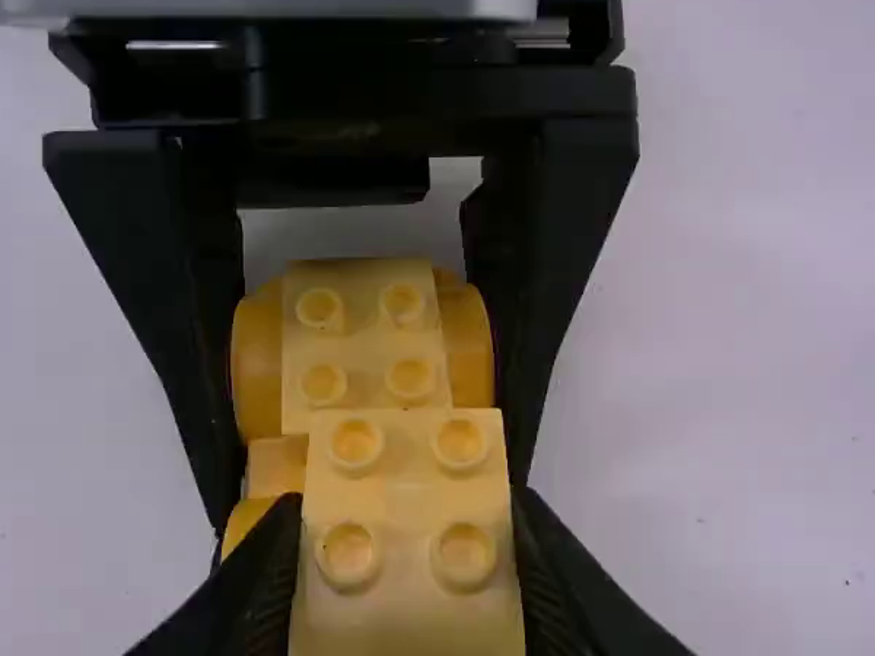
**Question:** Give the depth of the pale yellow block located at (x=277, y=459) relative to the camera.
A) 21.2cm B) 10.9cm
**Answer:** B)

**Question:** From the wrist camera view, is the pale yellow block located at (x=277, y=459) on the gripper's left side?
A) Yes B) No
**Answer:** A)

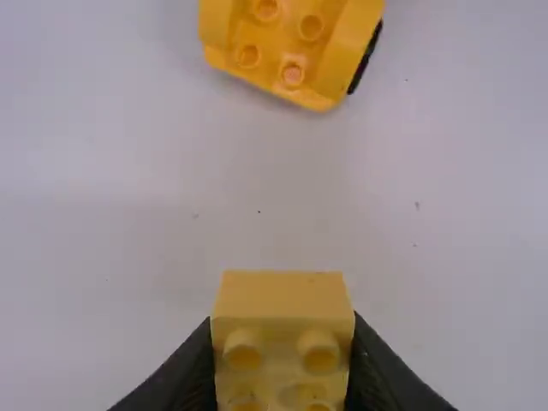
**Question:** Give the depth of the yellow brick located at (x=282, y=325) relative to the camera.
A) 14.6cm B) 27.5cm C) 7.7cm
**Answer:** C)

